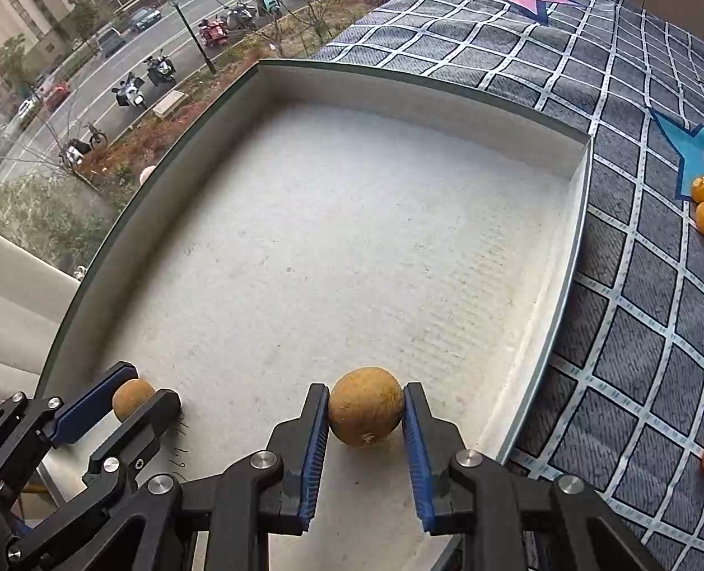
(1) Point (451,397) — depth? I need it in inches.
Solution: about 5.0 inches
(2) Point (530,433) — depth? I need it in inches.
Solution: about 4.6 inches
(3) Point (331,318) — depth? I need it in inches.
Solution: about 5.8 inches
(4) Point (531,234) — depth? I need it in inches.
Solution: about 5.8 inches
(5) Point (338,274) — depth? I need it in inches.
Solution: about 6.1 inches
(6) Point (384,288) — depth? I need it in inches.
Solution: about 5.8 inches
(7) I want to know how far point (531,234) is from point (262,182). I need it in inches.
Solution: about 5.7 inches
